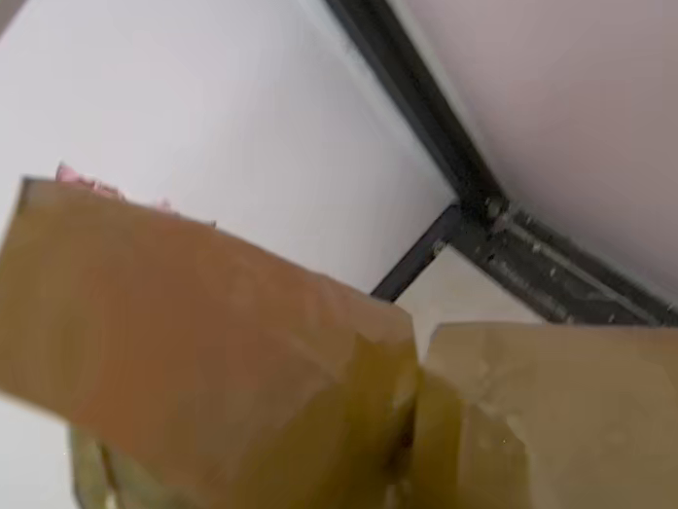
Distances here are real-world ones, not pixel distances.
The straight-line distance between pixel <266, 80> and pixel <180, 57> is 7 centimetres.
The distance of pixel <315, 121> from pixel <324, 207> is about 8 centimetres.
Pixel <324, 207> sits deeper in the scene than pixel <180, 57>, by 13 centimetres.
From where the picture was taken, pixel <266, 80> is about 52 centimetres away.
